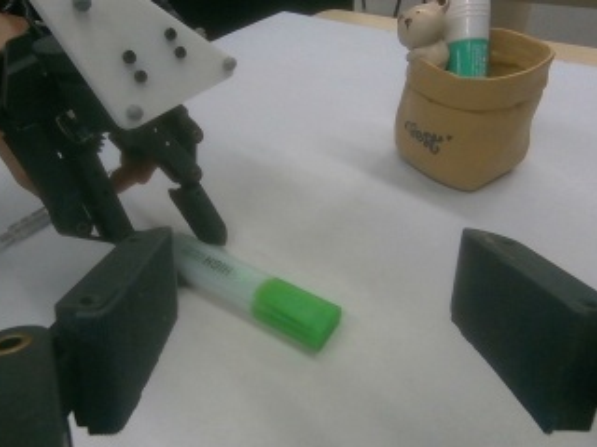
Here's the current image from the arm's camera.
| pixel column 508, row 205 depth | 0.256 m. |
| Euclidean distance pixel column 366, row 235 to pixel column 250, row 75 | 0.276 m. |
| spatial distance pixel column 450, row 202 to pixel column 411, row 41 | 0.101 m. |
